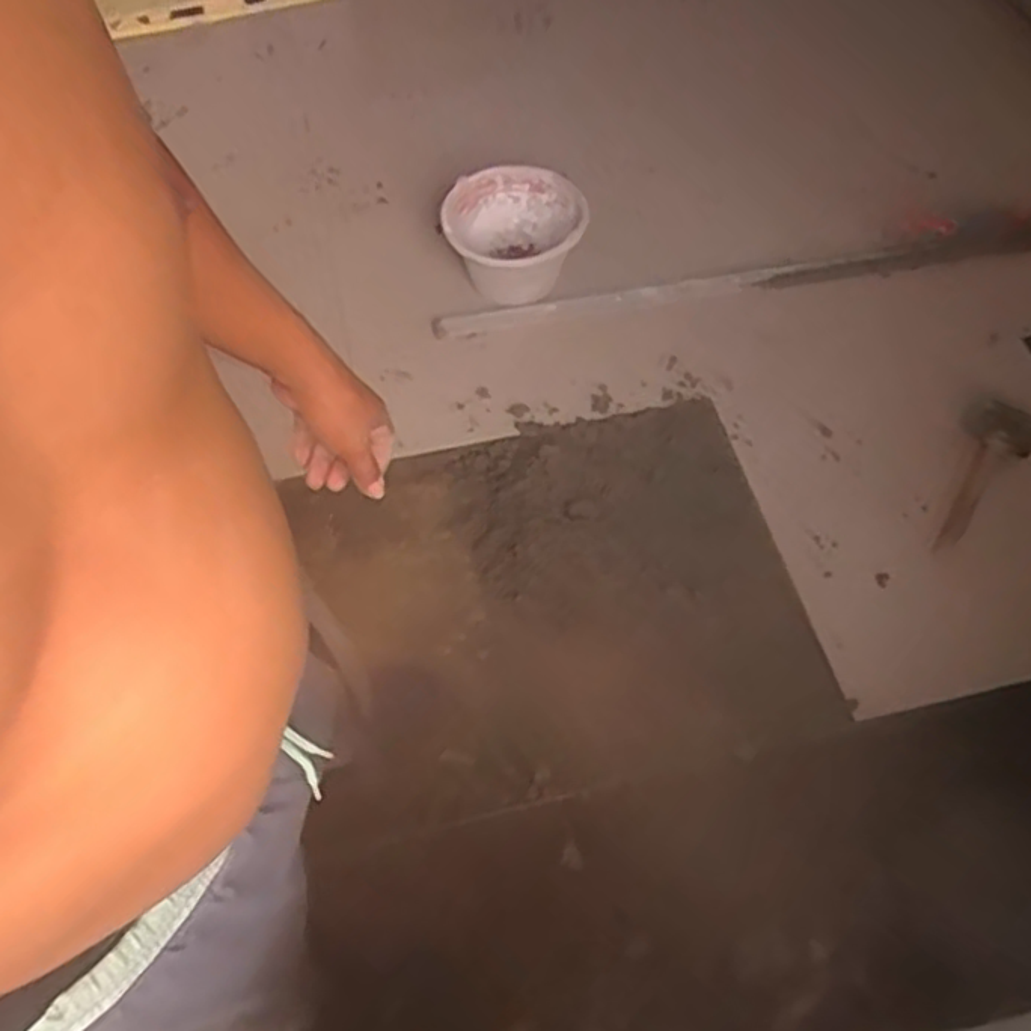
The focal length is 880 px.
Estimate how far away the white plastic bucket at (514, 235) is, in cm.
156.5
